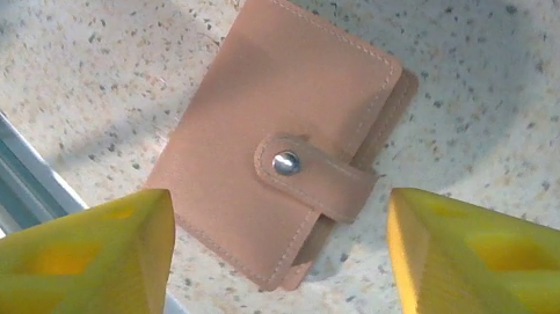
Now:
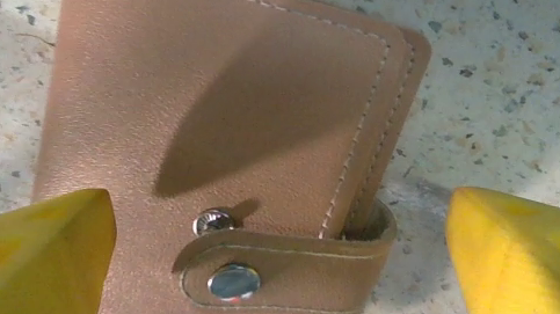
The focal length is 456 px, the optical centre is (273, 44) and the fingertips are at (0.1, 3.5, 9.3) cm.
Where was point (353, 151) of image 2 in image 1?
[364, 119]
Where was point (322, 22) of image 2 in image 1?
[363, 50]
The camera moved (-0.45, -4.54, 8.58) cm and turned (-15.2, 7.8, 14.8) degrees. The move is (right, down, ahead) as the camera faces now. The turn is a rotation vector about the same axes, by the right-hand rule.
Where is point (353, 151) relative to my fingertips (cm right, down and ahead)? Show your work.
In image 1: (364, 119)
Lens distortion: small
Corrected for the turn = (364, 119) rotated by (15.2, -7.8, -14.8) degrees = (301, -19)
Disparity in y = -19 - 151 = -170 px
Pixels from centre = -19 - 44 = -63 px
Depth = (focal length * move down - pixels from centre * move ahead) / disparity = (456 * (-4.54) - (-63) * 8.58) / (-170) = (-2070.24 - (-540.54)) / (-170) = -1529.7 / (-170) = 9.0 cm
Right of the camera = (x - centre x) * depth / focal length = (353 - 273) * 9.0 / 456 = 1.6 cm
Down from the camera = (y - centre y) * depth / focal length = (151 - 44) * 9.0 / 456 = 2.1 cm
From the fingertips = (right, down, depth) - fingertips = (1.6, 2.1, 9.0) - (0.1, 3.5, 9.3) = (1.5, -1.4, -0.3) cm
Would the fingertips close on that exact spot? maybe
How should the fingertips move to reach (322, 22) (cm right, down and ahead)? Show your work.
In image 1: (363, 50)
Lens distortion: small
Corrected for the turn = (363, 50) rotated by (15.2, -7.8, -14.8) degrees = (285, -87)
Disparity in y = -87 - 22 = -109 px
Pixels from centre = -87 - 44 = -131 px
Depth = (focal length * move down - pixels from centre * move ahead) / disparity = (456 * (-4.54) - (-131) * 8.58) / (-109) = (-2070.24 - (-1123.98)) / (-109) = -946.26 / (-109) = 8.7 cm
Right of the camera = (x - centre x) * depth / focal length = (322 - 273) * 8.7 / 456 = 0.9 cm
Down from the camera = (y - centre y) * depth / focal length = (22 - 44) * 8.7 / 456 = -0.4 cm
From the fingertips = (right, down, depth) - fingertips = (0.9, -0.4, 8.7) - (0.1, 3.5, 9.3) = (0.8, -3.9, -0.6) cm
Would the fingertips close on that exact spot? no
